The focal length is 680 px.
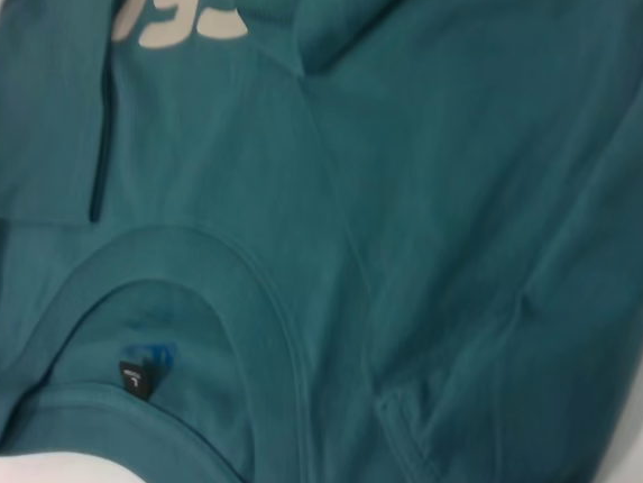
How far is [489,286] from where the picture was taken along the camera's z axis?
201 mm

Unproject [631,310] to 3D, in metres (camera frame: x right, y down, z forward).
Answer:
(0.082, 0.018, 0.179)

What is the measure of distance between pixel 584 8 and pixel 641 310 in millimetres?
91

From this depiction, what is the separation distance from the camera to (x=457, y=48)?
22.8 cm

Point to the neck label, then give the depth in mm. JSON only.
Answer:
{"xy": [135, 376], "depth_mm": 284}

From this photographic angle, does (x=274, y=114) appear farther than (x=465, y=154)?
Yes

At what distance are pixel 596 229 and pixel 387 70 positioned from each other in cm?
9.6

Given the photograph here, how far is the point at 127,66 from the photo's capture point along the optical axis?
338 mm

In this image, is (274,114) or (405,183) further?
(274,114)

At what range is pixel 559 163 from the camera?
19.7 centimetres

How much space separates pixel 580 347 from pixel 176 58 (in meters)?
0.223

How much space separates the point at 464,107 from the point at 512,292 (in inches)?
2.51

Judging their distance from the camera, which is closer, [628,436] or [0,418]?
[628,436]

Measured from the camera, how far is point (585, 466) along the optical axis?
0.180 metres

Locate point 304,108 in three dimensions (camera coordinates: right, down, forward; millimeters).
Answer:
(-7, -52, 264)

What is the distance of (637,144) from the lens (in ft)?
0.605

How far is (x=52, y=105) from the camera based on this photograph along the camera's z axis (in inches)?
14.54

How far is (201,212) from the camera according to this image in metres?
0.285
